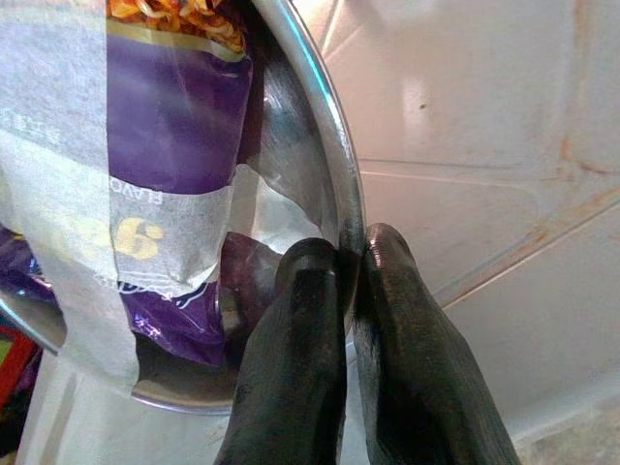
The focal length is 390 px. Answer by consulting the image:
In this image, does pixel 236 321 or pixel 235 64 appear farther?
pixel 236 321

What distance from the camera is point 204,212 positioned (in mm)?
100

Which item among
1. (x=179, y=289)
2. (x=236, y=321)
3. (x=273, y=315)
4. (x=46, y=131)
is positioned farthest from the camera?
(x=236, y=321)

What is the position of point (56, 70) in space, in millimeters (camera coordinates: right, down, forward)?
(-52, -32, 81)

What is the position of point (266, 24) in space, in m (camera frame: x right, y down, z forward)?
(-0.008, -0.040, 0.077)

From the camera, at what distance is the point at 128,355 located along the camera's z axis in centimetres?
14.4

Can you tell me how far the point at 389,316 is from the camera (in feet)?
0.215

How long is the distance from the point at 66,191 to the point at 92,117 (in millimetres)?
25

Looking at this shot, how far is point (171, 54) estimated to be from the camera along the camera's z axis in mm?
77

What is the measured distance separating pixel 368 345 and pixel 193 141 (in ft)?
0.188

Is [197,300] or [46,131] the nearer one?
[46,131]

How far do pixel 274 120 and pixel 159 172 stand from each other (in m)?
0.034

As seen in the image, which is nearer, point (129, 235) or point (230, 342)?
point (129, 235)

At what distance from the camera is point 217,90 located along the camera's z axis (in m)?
0.084

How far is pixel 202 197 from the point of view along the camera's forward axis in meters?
0.097

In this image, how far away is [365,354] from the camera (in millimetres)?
78

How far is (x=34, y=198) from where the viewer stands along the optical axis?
4.10 inches

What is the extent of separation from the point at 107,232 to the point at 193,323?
0.038m

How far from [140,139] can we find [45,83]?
2.2 cm

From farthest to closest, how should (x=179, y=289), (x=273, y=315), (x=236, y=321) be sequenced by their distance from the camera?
(x=236, y=321) > (x=179, y=289) > (x=273, y=315)

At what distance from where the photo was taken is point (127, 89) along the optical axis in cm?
8.0

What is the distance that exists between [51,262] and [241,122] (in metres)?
0.079

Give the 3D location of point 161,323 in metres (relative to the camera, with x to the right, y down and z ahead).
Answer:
(-0.047, 0.031, 0.125)
